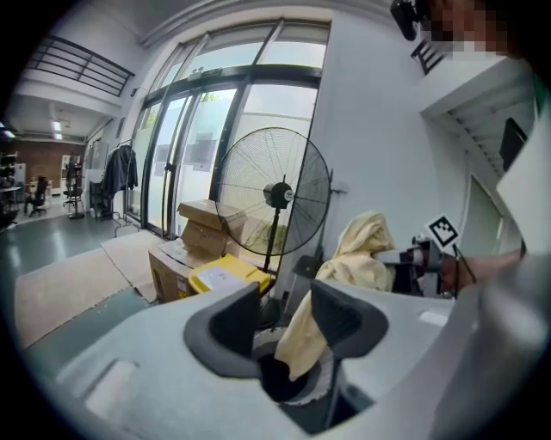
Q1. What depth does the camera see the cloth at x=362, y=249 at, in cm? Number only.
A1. 24.0

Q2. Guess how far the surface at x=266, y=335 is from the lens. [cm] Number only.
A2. 54.5

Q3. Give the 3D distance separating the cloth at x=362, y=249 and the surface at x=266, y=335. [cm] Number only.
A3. 68.5

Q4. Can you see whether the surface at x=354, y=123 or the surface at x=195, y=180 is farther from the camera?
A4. surface at x=195, y=180

